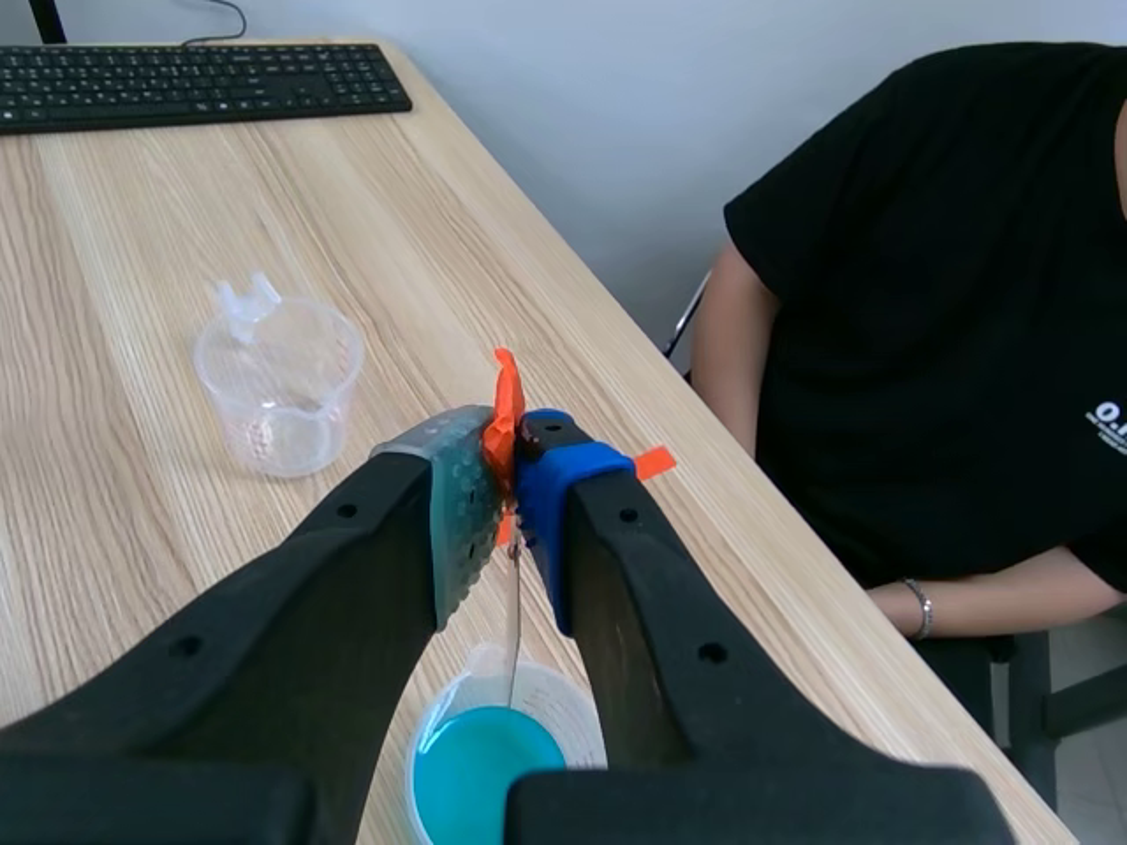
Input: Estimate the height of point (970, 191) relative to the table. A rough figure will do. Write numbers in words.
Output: one hundred seventy-three millimetres
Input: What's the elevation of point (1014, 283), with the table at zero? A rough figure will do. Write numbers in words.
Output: one hundred thirty-eight millimetres
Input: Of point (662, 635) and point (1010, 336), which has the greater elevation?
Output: point (662, 635)
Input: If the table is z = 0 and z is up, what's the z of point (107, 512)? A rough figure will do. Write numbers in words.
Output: zero millimetres
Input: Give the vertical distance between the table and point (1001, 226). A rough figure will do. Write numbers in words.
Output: one hundred sixty-six millimetres
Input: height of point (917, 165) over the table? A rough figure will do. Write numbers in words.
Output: one hundred sixty-eight millimetres
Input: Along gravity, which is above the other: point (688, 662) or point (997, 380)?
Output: point (688, 662)
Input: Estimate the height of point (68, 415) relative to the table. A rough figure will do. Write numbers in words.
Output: zero millimetres
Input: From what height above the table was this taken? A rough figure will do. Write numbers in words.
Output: four hundred eleven millimetres
